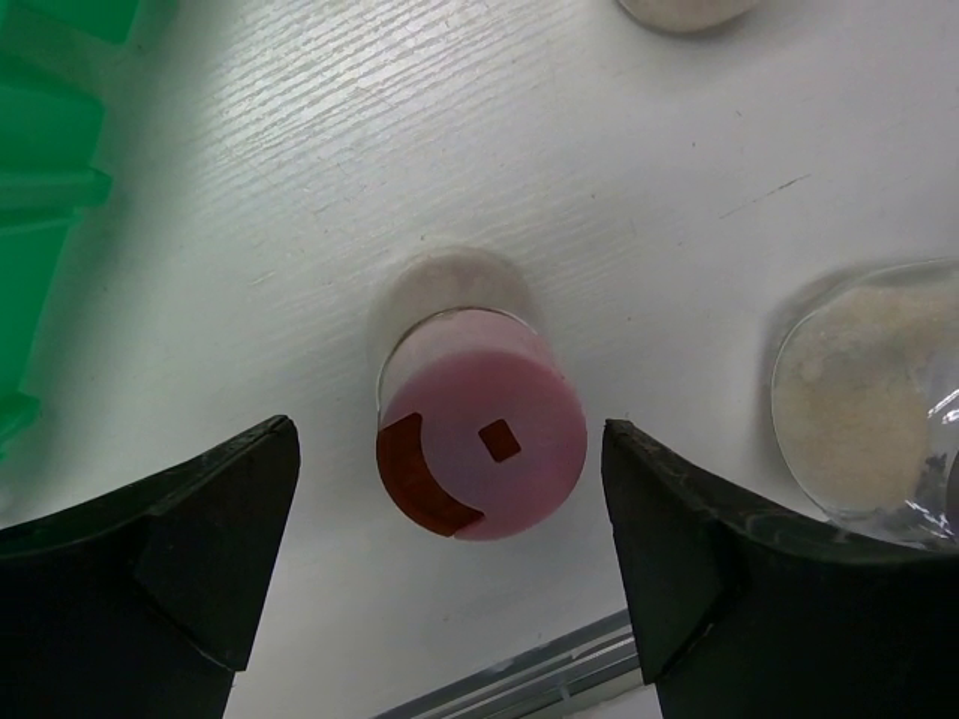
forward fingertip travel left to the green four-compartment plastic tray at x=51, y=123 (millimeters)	72
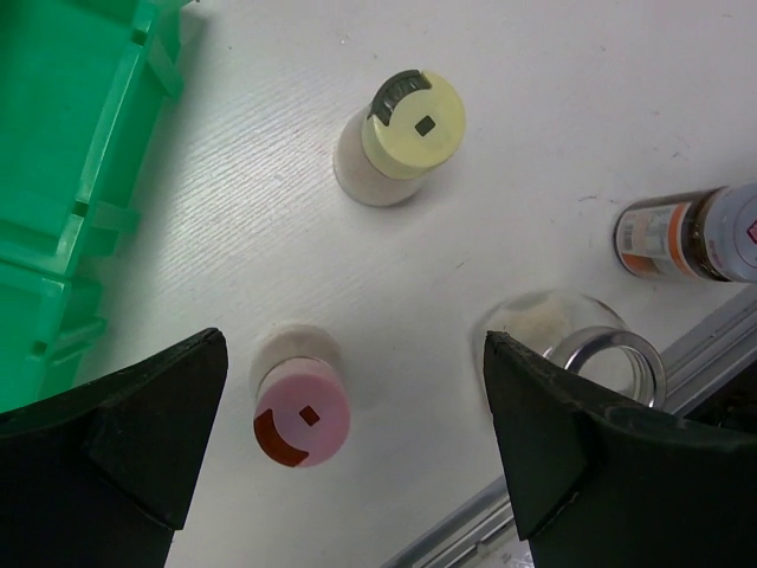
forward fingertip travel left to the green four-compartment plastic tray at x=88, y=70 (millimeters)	207
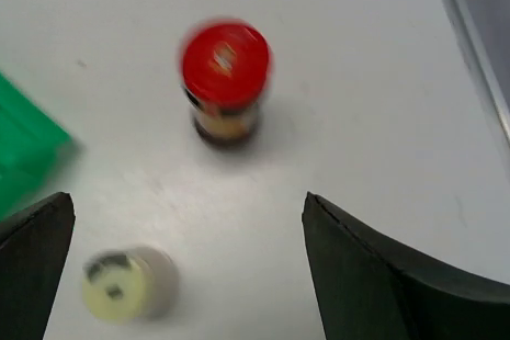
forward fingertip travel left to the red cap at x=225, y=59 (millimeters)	161
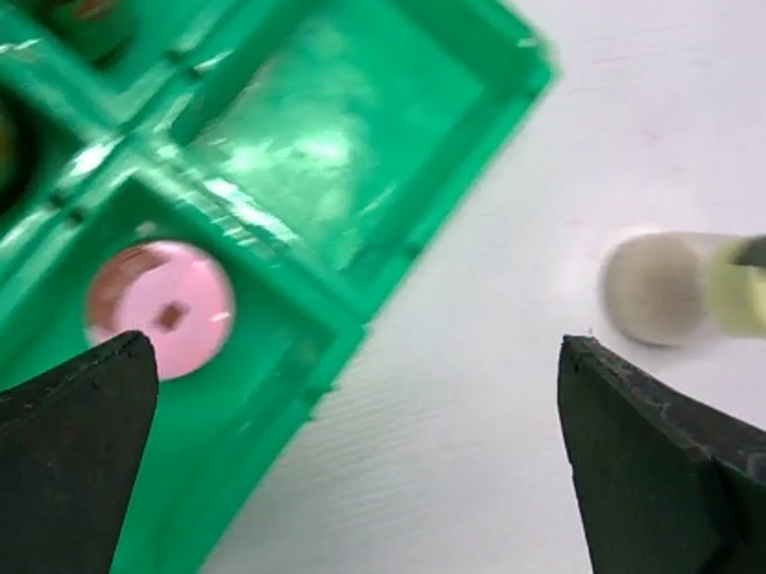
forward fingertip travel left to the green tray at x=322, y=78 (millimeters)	229
